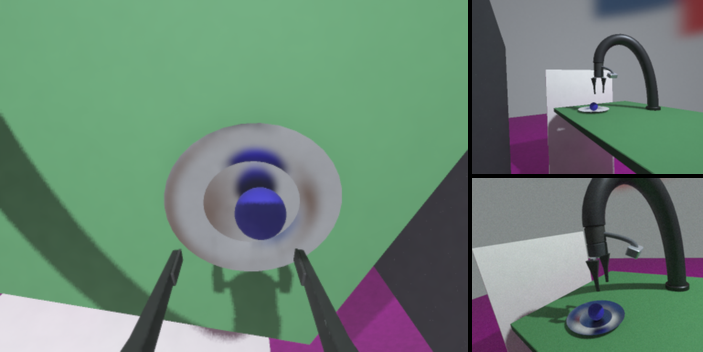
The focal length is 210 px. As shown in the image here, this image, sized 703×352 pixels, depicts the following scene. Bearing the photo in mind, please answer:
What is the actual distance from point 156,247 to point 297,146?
230 millimetres

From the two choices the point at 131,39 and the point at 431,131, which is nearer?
the point at 131,39

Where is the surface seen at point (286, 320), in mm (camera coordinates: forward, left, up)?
(363, -92, -252)

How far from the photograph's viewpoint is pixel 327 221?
0.247 metres

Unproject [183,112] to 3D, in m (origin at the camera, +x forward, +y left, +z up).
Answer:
(0.208, 0.050, 0.063)

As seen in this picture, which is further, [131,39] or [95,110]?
[95,110]

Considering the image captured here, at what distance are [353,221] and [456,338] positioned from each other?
44.4 cm

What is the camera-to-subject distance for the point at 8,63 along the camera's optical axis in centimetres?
19.1

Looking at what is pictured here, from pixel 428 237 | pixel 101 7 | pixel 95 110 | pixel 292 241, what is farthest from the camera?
pixel 428 237

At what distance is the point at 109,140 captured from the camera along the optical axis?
0.222m

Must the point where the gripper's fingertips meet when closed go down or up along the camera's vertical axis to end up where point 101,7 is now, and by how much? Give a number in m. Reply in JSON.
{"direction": "up", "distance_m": 0.189}

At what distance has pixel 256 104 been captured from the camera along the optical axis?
20.2cm

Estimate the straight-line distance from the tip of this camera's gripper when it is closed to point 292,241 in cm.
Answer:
15.6

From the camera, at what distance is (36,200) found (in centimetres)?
25.9

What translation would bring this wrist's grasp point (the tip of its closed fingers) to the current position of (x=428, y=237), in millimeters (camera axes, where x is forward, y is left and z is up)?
(391, -490, -104)

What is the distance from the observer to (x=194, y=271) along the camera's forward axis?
312 millimetres

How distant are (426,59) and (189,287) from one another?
1.297ft

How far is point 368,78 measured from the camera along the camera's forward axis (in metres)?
0.190

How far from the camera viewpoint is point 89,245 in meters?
0.292

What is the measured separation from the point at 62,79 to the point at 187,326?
637 millimetres

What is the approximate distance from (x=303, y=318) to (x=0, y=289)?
0.508 meters

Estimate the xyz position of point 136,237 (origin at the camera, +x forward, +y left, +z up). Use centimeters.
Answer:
(28.3, 13.3, -8.4)

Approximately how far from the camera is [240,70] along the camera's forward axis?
0.189 meters

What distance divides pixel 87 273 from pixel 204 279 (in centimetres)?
18.0

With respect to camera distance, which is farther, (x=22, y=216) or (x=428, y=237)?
(x=428, y=237)

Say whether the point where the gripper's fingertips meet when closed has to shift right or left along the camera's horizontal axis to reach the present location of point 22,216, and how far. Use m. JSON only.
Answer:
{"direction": "left", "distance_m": 0.278}

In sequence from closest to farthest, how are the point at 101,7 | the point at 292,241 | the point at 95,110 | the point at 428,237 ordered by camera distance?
the point at 101,7
the point at 95,110
the point at 292,241
the point at 428,237
